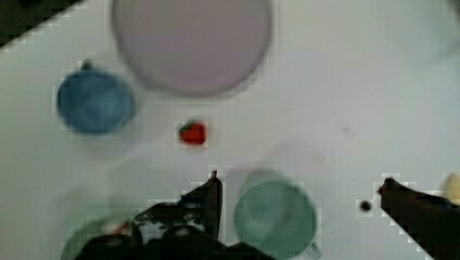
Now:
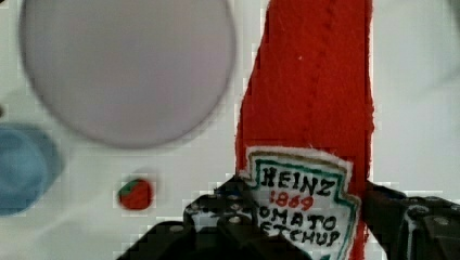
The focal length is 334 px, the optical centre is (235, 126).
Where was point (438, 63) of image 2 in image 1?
[359, 125]
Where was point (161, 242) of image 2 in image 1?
on the gripper
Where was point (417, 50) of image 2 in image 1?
[344, 113]
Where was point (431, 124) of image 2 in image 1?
[348, 172]
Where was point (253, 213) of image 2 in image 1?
on the gripper
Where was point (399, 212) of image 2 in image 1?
on the gripper
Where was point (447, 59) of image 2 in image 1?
[366, 121]
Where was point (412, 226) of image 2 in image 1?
on the gripper
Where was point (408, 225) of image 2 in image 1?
on the gripper
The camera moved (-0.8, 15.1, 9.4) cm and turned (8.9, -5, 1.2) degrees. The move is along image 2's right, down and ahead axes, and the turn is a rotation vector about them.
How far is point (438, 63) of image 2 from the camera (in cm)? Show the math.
In image 1: (359, 125)
Lens distortion: small
Without the rotation = (359, 125) rotated by (-8.9, 5, -1.2) degrees = (396, 175)
Disparity in y = 175 - 63 = 112 px
Pixels from centre = 175 - 126 = 49 px
Depth = (focal length × move down - pixels from centre × move ahead) / disparity = (334 × 15.1 - 49 × 9.4) / 112 = (5043.4 - 460.6) / 112 = 4582.8 / 112 = 40.9 cm
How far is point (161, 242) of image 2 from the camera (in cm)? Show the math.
In image 1: it moves with the camera, so can't triangulate
Depth ≈ 9.7 cm
